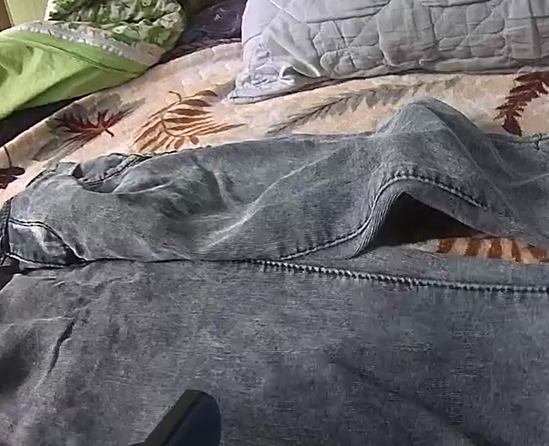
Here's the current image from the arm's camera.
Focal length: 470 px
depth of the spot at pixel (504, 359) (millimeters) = 206
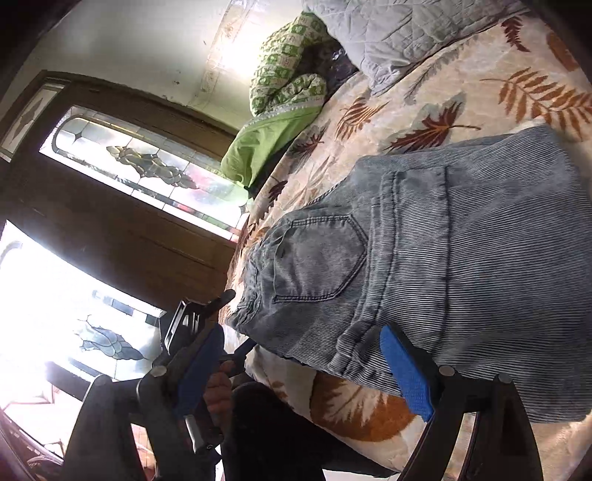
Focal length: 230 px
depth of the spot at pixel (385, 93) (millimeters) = 329
